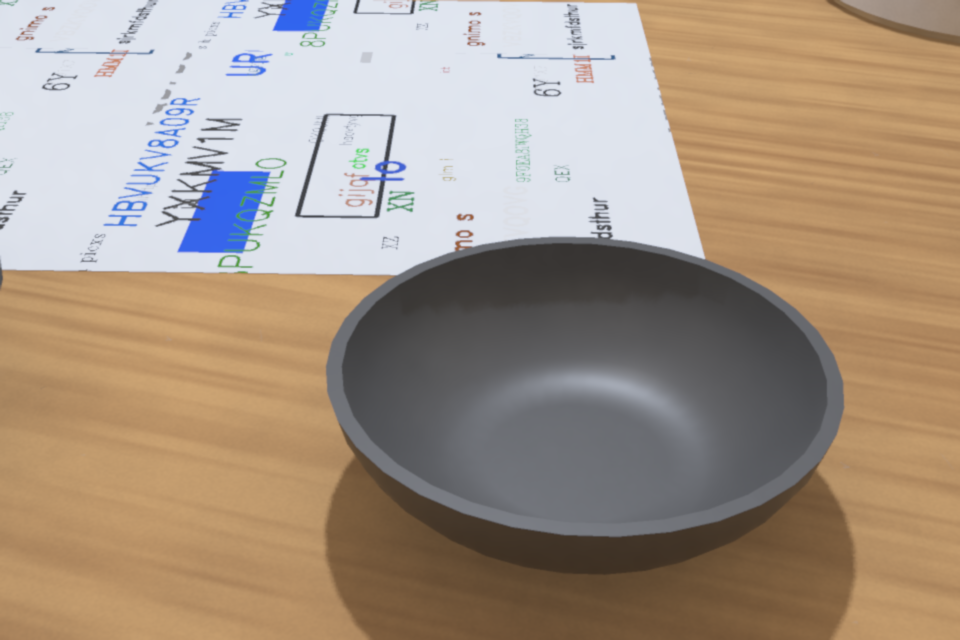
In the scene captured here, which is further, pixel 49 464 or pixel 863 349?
pixel 863 349

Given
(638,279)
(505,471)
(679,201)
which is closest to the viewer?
(505,471)

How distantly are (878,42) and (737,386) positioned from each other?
0.820 ft

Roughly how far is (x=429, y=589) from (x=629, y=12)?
316 millimetres

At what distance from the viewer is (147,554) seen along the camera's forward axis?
0.775 ft

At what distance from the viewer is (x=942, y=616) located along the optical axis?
0.225m

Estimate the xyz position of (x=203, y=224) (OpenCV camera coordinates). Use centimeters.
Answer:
(-7.5, -2.6, 34.3)

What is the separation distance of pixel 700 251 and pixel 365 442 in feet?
0.469

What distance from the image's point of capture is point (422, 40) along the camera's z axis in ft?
1.514

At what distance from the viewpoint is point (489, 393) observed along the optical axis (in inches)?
10.69

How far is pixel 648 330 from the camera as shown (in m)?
0.278

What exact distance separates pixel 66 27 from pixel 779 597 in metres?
0.356

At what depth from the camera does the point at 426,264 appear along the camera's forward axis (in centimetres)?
27.1

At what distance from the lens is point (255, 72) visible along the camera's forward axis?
43.5 centimetres

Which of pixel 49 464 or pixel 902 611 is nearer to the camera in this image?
pixel 902 611

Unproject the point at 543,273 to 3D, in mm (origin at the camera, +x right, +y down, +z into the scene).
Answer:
(14, -10, 281)

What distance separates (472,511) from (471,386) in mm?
68

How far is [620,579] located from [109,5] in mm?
353

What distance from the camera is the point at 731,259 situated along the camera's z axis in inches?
12.99

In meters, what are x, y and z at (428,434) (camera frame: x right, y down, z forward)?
(-0.010, 0.023, 0.257)

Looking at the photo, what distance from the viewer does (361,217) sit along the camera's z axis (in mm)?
347

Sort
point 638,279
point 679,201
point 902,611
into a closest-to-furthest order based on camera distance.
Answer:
point 902,611 → point 638,279 → point 679,201

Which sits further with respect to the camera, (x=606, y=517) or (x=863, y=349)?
(x=863, y=349)
